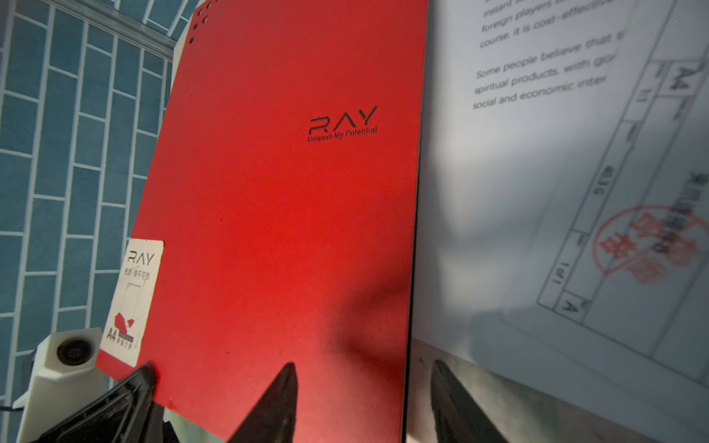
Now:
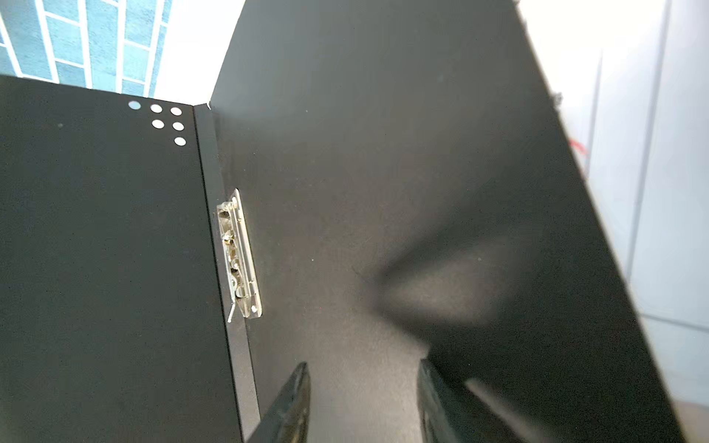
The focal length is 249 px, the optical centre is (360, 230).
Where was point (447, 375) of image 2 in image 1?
moved
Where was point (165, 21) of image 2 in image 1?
out of view
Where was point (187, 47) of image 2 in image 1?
out of view
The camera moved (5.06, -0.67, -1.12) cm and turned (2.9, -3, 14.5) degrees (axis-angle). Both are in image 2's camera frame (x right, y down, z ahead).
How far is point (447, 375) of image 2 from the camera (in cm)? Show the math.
Same point in image 1: it moved, so can't triangulate
Estimated depth ≈ 8.8 cm
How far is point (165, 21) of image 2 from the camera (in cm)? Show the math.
Same point in image 1: out of view, so can't triangulate
Estimated depth ≈ 39.8 cm
